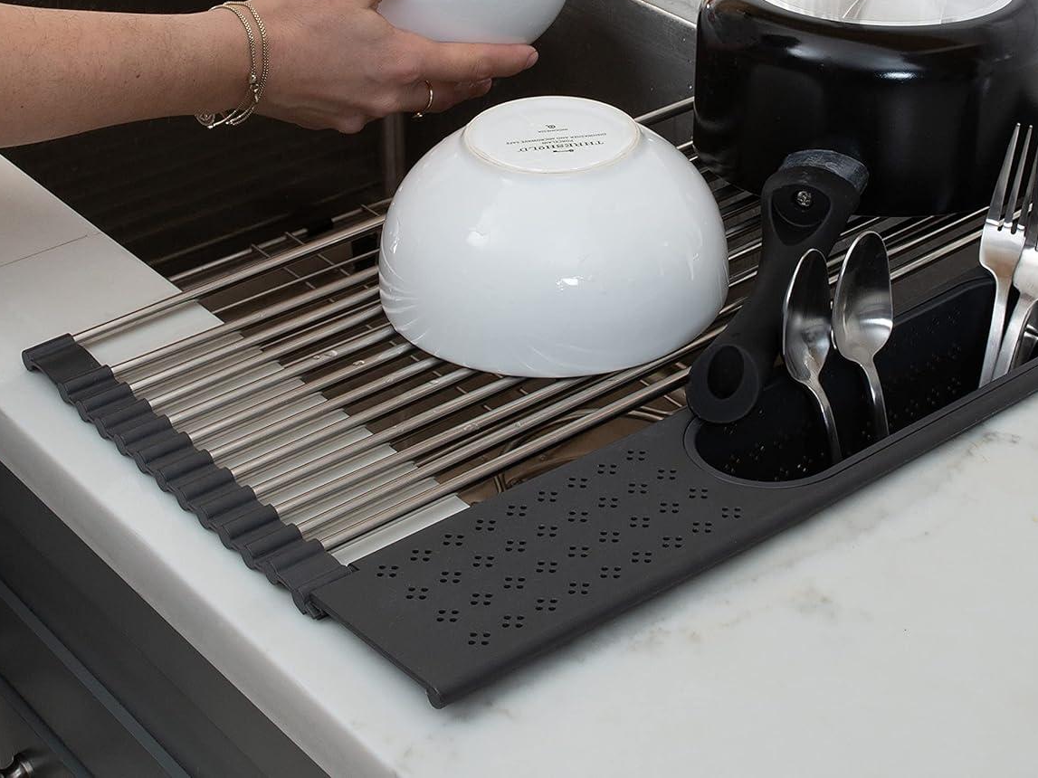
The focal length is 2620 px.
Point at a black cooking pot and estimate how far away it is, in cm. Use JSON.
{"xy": [856, 107], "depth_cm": 129.3}
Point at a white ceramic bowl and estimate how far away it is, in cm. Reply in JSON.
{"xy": [552, 243], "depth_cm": 122.0}
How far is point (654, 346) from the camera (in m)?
1.24
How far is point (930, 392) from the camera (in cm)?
127.3
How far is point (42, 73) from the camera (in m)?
1.29
